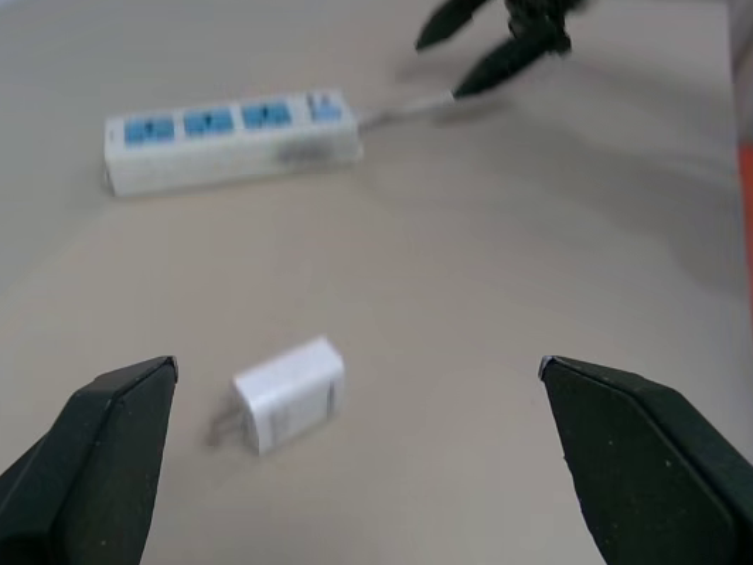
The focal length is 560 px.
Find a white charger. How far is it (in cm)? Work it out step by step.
Pixel: (290, 395)
Edge pixels: (243, 417), (343, 367)
Apparent span = sqrt((343 - 243)^2 + (417 - 367)^2) = 112 px
Real span: about 4.6 cm
Distance = focal length * real span / apparent span = 560 * 4.6 / 112 = 23.0 cm
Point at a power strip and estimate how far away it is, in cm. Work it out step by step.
Pixel: (283, 133)
Edge pixels: (104, 158), (357, 124)
Apparent span = sqrt((357 - 104)^2 + (158 - 124)^2) = 255 px
Real span: about 16.6 cm
Distance = focal length * real span / apparent span = 560 * 16.6 / 255 = 36.5 cm
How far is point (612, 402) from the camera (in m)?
0.079
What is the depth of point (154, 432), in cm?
9.1
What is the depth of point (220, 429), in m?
0.255
